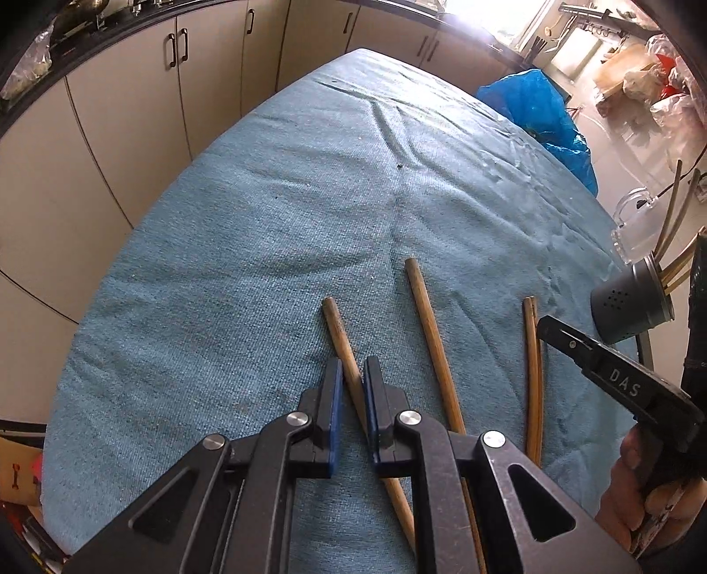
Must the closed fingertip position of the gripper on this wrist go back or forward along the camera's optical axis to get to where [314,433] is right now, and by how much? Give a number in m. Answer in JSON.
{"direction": "back", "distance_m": 0.054}

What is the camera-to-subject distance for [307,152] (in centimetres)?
17.8

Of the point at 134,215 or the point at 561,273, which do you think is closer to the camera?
the point at 561,273

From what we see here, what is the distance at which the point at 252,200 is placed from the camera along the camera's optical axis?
0.149 meters

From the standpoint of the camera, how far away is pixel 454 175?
21.7cm

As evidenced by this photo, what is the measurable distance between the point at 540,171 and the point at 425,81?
0.744 feet

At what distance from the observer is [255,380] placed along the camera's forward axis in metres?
0.114

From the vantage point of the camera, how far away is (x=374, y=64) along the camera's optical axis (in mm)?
298

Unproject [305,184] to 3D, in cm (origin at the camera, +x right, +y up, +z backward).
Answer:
(-3.0, 7.2, -16.5)

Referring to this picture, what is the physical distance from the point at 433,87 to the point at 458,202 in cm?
26.8

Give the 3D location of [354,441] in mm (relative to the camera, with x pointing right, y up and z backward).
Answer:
(2, -69, -115)

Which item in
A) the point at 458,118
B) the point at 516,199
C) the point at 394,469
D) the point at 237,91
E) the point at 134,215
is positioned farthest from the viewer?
the point at 237,91

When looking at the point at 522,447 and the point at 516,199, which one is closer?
the point at 522,447

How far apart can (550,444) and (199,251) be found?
0.272 meters

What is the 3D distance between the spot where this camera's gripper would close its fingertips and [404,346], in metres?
0.032

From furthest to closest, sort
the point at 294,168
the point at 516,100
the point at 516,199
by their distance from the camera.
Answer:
the point at 516,100 → the point at 516,199 → the point at 294,168

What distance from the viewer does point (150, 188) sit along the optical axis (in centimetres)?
72.6

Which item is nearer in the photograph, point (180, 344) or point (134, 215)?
point (180, 344)

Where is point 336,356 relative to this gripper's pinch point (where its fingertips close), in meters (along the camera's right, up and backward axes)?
(-0.007, 0.005, 0.001)

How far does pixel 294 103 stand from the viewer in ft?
0.662

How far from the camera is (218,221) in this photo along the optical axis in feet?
0.452

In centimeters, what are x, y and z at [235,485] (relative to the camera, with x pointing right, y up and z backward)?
(-3.5, -5.7, -6.1)

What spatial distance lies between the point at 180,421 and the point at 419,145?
274 mm

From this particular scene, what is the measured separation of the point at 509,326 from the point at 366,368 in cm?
12.0

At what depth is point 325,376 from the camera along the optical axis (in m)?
0.106

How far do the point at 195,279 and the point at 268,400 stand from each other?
71 millimetres

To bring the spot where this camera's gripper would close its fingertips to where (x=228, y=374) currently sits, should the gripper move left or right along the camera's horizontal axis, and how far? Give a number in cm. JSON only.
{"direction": "left", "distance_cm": 5.6}
